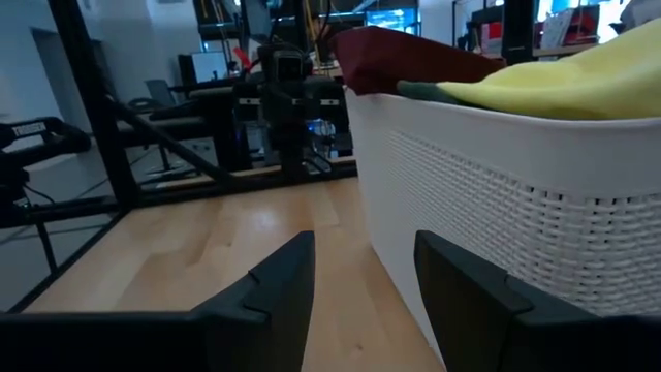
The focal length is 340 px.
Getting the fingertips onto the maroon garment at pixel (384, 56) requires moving 3 cm to the right, 6 cm up and 17 cm forward.
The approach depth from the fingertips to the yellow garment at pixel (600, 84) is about 2 cm.
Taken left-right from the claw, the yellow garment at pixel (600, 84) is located 8 cm to the right.
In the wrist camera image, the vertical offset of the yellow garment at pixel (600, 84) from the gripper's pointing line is 5 cm up.
